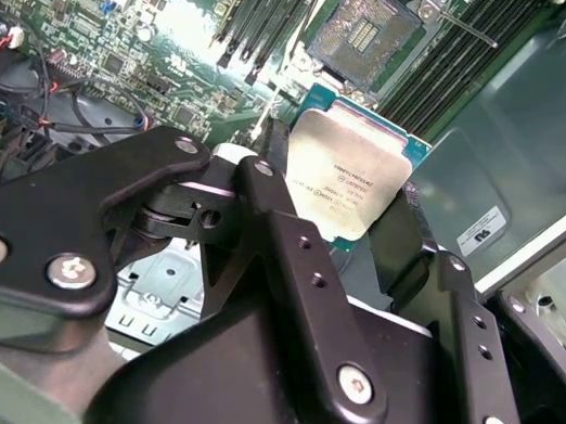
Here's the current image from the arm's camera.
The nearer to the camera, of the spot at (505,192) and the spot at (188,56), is the spot at (505,192).
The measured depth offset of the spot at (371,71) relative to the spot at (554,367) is 20 cm.
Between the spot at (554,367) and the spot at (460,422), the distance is 4 cm.
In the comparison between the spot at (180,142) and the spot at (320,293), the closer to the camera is the spot at (320,293).
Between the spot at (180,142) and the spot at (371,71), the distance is 22 cm.
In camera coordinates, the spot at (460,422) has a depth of 7 cm.
